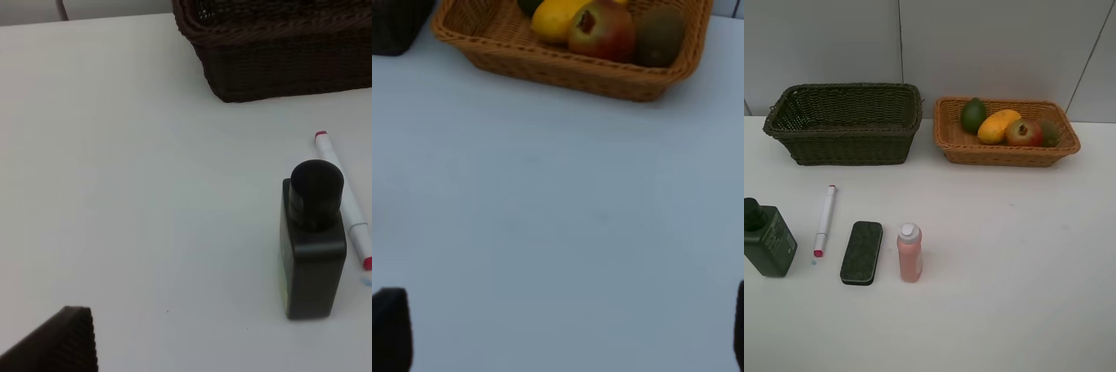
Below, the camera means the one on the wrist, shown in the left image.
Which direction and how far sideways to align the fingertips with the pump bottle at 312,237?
4.9 cm to the right

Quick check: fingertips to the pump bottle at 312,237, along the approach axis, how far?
Approx. 13.6 cm

